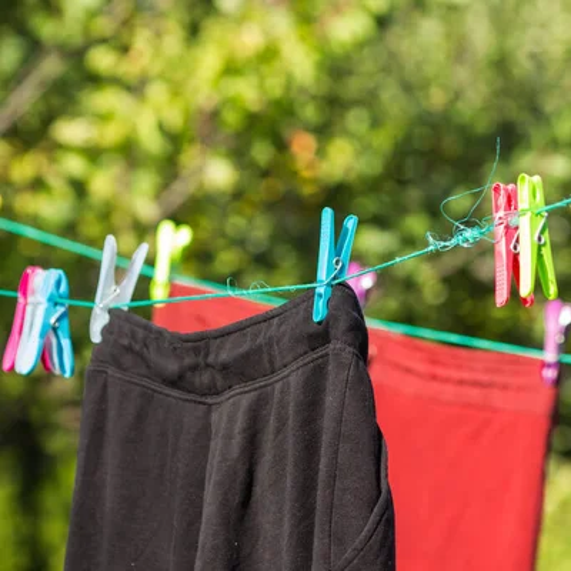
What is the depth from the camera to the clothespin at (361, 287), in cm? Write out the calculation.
Edge pixels: (362, 266), (362, 306)
True size across the line of sight ≈ 3.2 cm
Size in pixels = 306 − 266 = 40 px
Focal length ≈ 2310 px
Depth = focal length × true size ÷ size in pixels = 2310 × 3.2 ÷ 40 = 184.8 cm
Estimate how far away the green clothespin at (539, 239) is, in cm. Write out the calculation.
Edge pixels: (523, 174), (527, 305)
True size across the line of sight ≈ 8.9 cm
Size in pixels = √((527 − 523)² + (305 − 174)²) = 131 px
Depth = focal length × true size ÷ size in pixels = 2310 × 8.9 ÷ 131 = 156.9 cm
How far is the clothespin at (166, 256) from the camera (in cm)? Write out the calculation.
Edge pixels: (177, 224), (155, 300)
True size across the line of sight ≈ 6.3 cm
Size in pixels = √((177 − 155)² + (300 − 224)²) = 79 px
Depth = focal length × true size ÷ size in pixels = 2310 × 6.3 ÷ 79 = 184.2 cm
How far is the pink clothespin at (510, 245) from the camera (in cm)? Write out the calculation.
Edge pixels: (500, 182), (503, 306)
True size across the line of sight ≈ 8.4 cm
Size in pixels = √((503 − 500)² + (306 − 182)²) = 124 px
Depth = focal length × true size ÷ size in pixels = 2310 × 8.4 ÷ 124 = 156.5 cm
